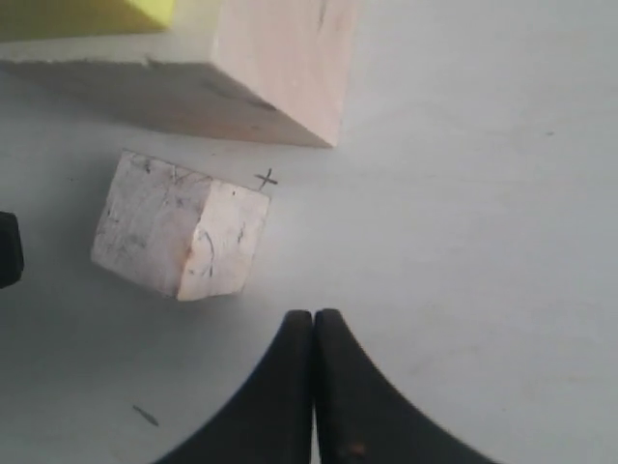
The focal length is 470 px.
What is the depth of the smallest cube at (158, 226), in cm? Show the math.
Real size ≈ 5.3 cm
Opposite edges: (104, 209), (252, 257)
Size in the image = √((252 - 104)² + (257 - 209)²) = 156 px
Distance = focal length · real size / size in the image = 470 · 5.3 / 156 = 16.0 cm
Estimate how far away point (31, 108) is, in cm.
23.9
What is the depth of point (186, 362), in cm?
18.9
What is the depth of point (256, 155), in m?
0.186
